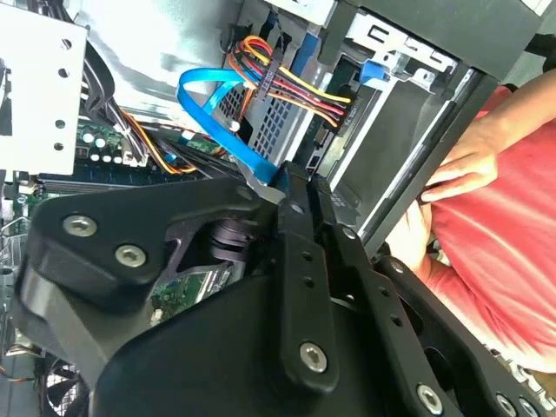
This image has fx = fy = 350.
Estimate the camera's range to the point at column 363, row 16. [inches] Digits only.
5.9

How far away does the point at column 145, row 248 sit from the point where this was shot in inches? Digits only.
2.9

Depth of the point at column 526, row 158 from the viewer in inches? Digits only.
24.7

